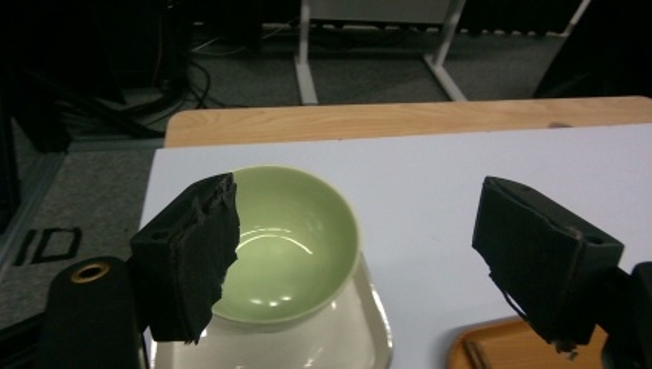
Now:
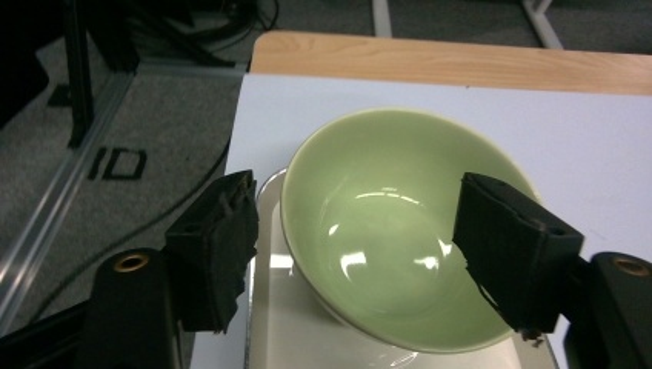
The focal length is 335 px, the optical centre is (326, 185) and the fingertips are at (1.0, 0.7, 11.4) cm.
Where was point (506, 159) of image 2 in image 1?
[340, 196]
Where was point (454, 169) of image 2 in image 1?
[312, 205]
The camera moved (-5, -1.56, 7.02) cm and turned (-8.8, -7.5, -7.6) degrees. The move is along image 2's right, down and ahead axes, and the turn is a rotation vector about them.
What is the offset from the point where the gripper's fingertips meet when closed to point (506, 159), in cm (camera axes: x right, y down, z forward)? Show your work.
In image 1: (340, 196)
Lens distortion: small
Corrected for the turn = (340, 196) rotated by (8.8, 7.5, 7.6) degrees = (386, 149)
Disparity in x = 386 - 506 = -120 px
Pixels from centre = 386 - 326 = 60 px
Depth = (focal length · move right - pixels from centre · move ahead) / disparity = (335 · (-5) - 60 · 7.02) / (-120) = (-1675 - 421.2) / (-120) = -2096.2 / (-120) = 17.5 cm
Right of the camera = (x - centre x) · depth / focal length = (506 - 326) · 17.5 / 335 = 9.4 cm
Down from the camera = (y - centre y) · depth / focal length = (159 - 185) · 17.5 / 335 = -1.4 cm
Offset = (right, down, depth) - fingertips = (9.4, -1.4, 17.5) - (1.0, 0.7, 11.4) = (8.4, -2.1, 6.1) cm
If I closed now, would that point be between the fingertips? no
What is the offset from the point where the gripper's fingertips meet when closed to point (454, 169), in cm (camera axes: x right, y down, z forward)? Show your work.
In image 1: (312, 205)
Lens distortion: small
Corrected for the turn = (312, 205) rotated by (8.8, 7.5, 7.6) degrees = (357, 154)
Disparity in x = 357 - 454 = -97 px
Pixels from centre = 357 - 326 = 31 px
Depth = (focal length · move right - pixels from centre · move ahead) / disparity = (335 · (-5) - 31 · 7.02) / (-97) = (-1675 - 217.62) / (-97) = -1892.62 / (-97) = 19.5 cm
Right of the camera = (x - centre x) · depth / focal length = (454 - 326) · 19.5 / 335 = 7.5 cm
Down from the camera = (y - centre y) · depth / focal length = (169 - 185) · 19.5 / 335 = -0.9 cm
Offset = (right, down, depth) - fingertips = (7.5, -0.9, 19.5) - (1.0, 0.7, 11.4) = (6.5, -1.6, 8.1) cm
If I closed now, would that point be between the fingertips? no
